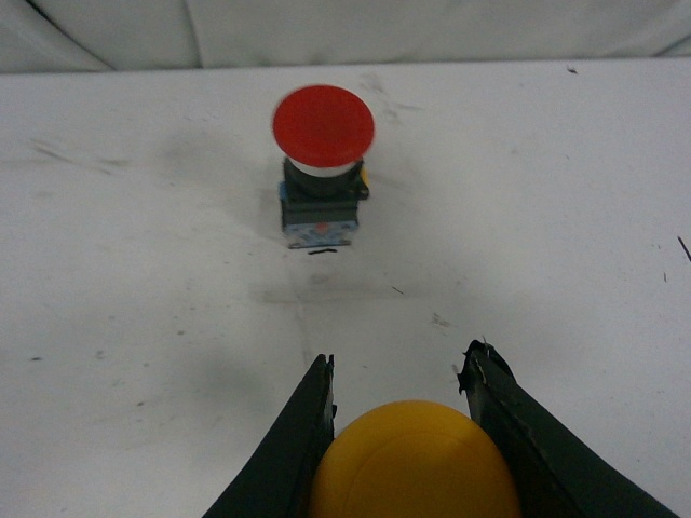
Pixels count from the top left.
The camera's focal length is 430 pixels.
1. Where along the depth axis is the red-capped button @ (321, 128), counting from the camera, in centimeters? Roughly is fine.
16cm
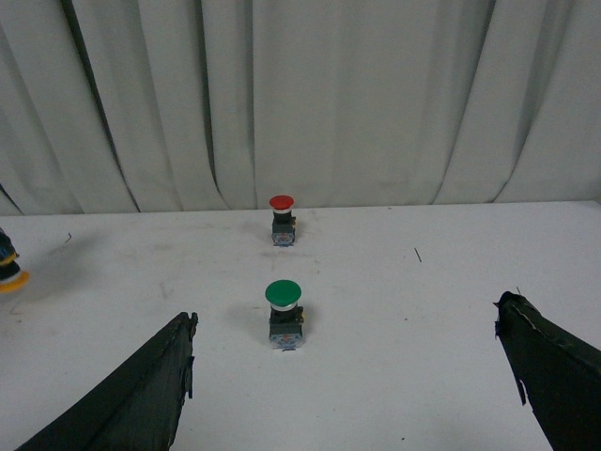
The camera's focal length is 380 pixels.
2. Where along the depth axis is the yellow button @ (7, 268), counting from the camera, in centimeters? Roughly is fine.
45cm
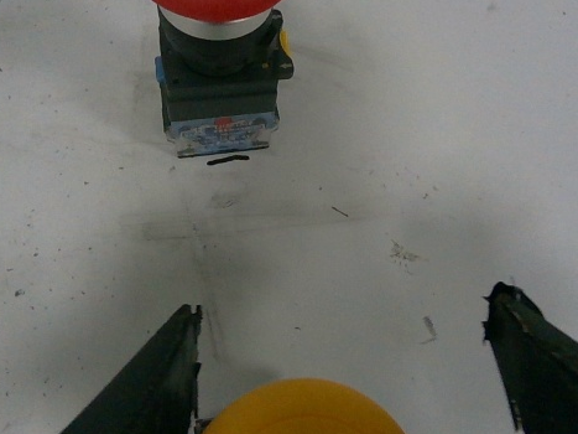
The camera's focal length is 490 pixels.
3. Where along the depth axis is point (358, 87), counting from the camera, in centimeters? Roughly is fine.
19cm
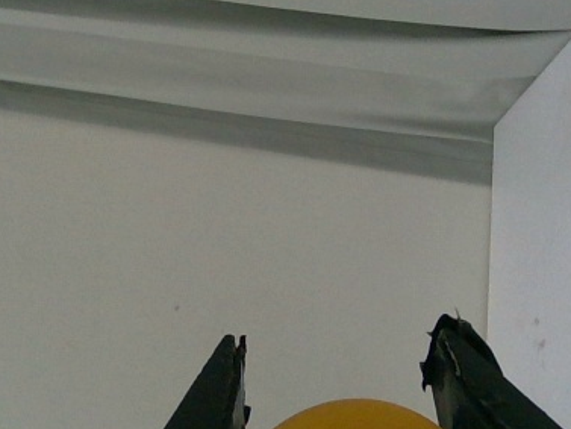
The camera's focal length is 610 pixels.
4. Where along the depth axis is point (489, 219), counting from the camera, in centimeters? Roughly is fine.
85cm
